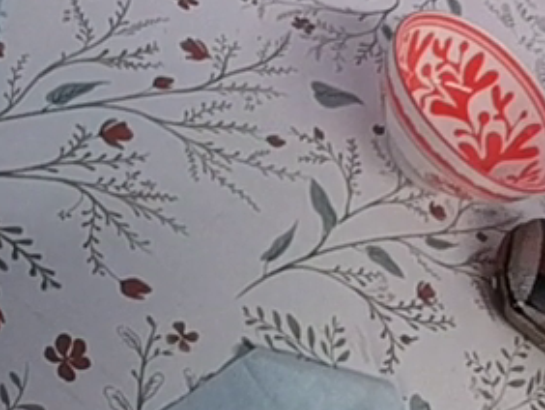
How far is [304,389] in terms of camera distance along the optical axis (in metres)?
0.256

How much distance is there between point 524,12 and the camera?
0.534 metres

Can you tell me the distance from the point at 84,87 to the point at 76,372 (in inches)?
5.26

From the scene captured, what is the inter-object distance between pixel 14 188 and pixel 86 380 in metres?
0.083

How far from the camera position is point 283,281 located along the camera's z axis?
283 mm

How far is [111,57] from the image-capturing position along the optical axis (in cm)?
30.8

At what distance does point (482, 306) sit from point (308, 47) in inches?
6.83

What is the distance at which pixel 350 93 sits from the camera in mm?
368

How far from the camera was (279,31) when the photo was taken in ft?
1.214

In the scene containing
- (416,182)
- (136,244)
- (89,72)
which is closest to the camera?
(136,244)

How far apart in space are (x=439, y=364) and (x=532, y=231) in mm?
89

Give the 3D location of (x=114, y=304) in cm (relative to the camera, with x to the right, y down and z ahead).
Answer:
(-6.0, 3.8, 24.5)

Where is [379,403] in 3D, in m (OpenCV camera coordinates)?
(0.046, 0.084, 0.270)

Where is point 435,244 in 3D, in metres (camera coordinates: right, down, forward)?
(0.085, 0.020, 0.335)

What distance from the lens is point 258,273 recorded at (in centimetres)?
28.0

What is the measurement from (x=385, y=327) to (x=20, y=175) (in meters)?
0.173

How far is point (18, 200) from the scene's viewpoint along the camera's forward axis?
24.9cm

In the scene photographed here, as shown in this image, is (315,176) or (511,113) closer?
(315,176)

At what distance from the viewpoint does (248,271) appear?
0.914 ft

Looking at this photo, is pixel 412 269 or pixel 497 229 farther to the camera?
pixel 497 229

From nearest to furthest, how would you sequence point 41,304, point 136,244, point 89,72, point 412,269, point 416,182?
point 41,304 < point 136,244 < point 89,72 < point 412,269 < point 416,182

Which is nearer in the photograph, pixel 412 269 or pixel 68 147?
pixel 68 147

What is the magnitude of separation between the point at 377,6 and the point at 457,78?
0.091 m
